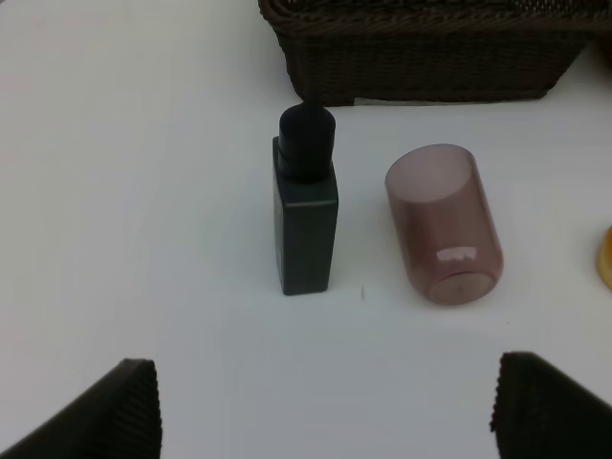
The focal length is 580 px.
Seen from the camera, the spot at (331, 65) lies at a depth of 0.486 m.
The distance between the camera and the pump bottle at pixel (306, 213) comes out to 0.329 m.
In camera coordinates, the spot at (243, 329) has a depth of 0.398 m.
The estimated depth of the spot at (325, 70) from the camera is 0.491 m.
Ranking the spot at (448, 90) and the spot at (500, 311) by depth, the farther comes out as the spot at (448, 90).
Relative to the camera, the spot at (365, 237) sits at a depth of 0.450 m.
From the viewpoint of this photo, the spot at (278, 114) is 0.533 m away.
